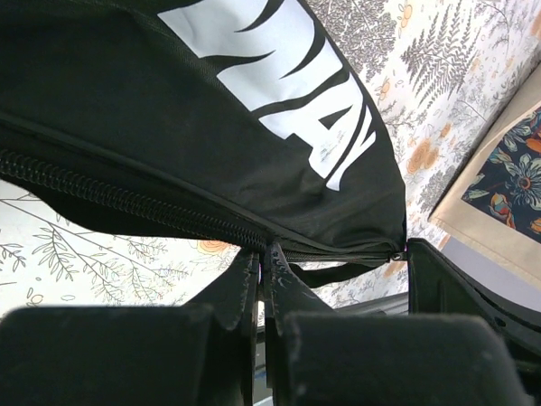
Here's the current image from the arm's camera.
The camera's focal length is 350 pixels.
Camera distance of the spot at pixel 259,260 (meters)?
0.118 meters.

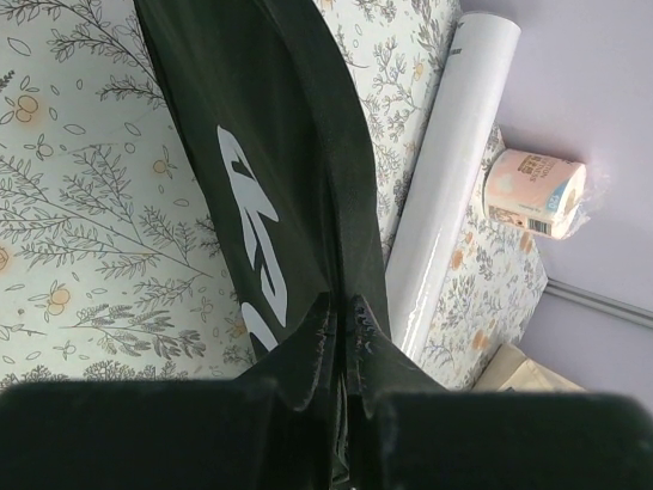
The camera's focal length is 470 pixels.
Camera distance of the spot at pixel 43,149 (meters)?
0.252 meters.

